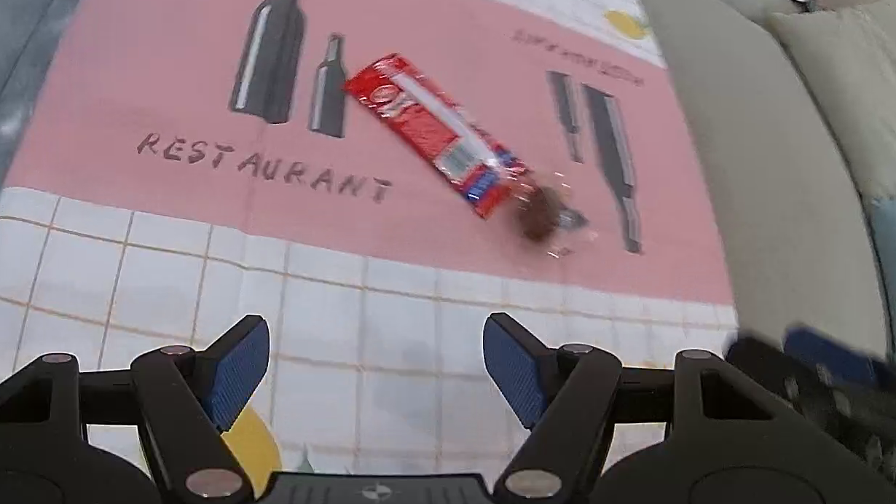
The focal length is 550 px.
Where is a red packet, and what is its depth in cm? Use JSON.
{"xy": [435, 125], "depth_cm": 38.2}
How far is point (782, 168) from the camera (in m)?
0.55
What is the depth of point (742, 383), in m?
0.08
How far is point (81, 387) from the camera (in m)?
0.08
